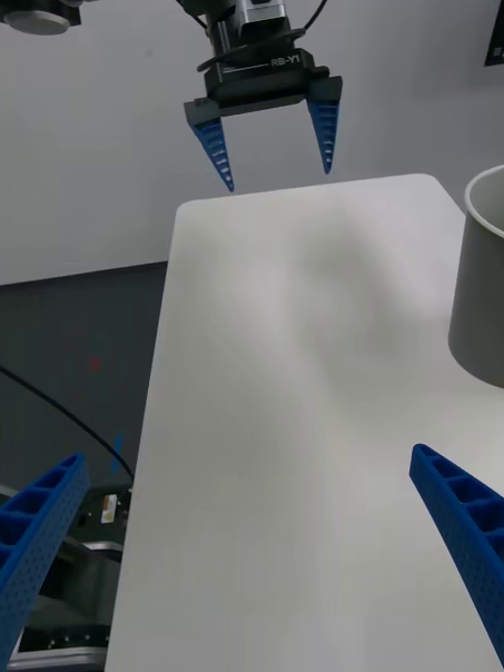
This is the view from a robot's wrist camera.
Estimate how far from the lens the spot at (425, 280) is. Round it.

29 in

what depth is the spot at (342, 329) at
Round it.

27 in

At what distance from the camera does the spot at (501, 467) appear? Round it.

20 in

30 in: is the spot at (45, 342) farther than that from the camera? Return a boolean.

true

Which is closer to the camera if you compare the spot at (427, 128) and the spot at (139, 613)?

the spot at (139, 613)

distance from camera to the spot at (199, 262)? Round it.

33 in

